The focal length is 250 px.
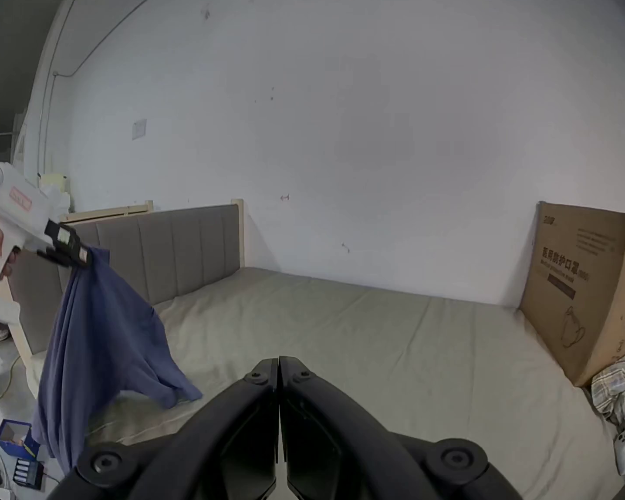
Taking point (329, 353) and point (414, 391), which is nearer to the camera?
point (414, 391)

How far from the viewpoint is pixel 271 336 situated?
0.70 meters

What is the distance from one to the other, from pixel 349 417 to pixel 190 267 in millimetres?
1069

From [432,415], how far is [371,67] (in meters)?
1.31

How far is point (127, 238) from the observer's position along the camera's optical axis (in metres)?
0.69

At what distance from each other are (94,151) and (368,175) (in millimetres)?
2899

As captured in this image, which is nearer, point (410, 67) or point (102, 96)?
point (410, 67)

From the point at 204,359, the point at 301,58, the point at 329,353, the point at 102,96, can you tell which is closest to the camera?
the point at 204,359

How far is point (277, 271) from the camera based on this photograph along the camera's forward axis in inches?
51.30

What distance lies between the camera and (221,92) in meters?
1.24

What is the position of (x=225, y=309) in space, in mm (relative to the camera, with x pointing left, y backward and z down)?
(313, -842, 217)

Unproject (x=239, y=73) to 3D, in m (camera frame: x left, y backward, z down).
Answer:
(0.398, -1.172, -1.039)

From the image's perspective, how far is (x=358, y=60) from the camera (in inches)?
37.56

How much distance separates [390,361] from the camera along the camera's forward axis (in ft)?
1.98

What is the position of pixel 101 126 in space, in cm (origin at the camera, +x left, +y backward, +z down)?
(221.8, -177.7, -136.6)

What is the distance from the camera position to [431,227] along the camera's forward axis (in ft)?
3.37

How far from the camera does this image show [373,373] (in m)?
0.56

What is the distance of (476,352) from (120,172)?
8.952ft

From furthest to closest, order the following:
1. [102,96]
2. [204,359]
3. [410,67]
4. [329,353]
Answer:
[102,96] → [410,67] → [329,353] → [204,359]

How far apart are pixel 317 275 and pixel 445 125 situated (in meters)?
0.95

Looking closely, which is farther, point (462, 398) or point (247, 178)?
point (247, 178)

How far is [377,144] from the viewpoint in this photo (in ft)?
3.39

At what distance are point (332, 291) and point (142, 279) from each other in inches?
30.63
